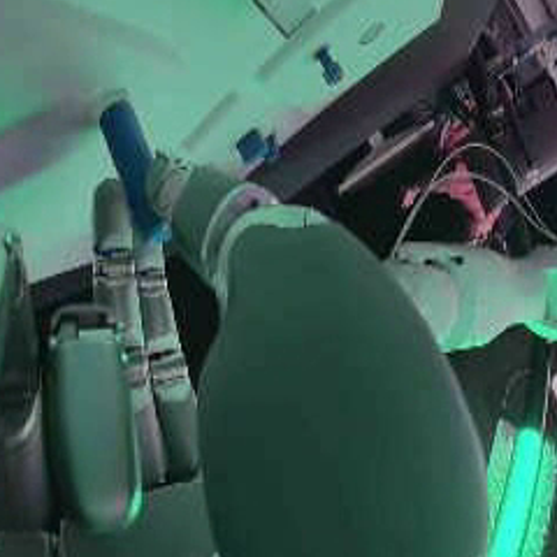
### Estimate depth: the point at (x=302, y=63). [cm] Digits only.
19.8

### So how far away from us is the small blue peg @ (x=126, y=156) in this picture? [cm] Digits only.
12.0

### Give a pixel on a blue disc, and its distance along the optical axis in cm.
can't see any blue disc

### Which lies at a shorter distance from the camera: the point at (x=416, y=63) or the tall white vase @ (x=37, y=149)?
not found

